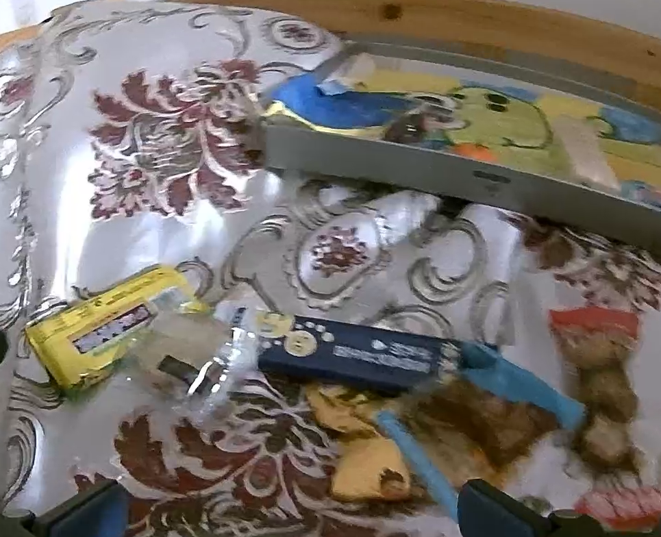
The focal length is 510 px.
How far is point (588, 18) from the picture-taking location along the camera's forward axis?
1.513ft

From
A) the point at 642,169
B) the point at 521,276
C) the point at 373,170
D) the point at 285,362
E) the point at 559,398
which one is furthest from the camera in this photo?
the point at 642,169

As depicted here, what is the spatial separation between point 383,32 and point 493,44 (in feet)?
0.398

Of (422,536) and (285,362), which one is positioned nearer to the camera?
(422,536)

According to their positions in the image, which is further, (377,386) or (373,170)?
(373,170)

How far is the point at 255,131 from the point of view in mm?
413

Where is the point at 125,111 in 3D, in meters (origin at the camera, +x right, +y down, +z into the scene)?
(-0.166, -0.138, 0.393)

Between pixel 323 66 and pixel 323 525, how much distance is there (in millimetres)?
428

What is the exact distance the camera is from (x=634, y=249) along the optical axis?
309 millimetres

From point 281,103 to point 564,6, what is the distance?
0.385 m

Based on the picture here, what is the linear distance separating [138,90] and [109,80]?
0.030 meters

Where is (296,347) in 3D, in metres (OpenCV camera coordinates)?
(-0.018, 0.043, 0.277)

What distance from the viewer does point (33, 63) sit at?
1.367ft

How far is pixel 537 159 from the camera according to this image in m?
0.406

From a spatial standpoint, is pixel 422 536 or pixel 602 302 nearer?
pixel 422 536

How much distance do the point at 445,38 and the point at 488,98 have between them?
0.088 m

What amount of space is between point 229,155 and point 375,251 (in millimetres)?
144

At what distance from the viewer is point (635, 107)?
18.51 inches

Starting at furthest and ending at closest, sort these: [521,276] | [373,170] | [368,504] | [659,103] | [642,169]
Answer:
[659,103], [642,169], [373,170], [521,276], [368,504]

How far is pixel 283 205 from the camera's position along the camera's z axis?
38.9 centimetres

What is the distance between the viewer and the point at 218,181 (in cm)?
38.7

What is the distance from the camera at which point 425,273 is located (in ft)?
0.999

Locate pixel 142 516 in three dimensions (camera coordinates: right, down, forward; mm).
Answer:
(-85, 110, 199)
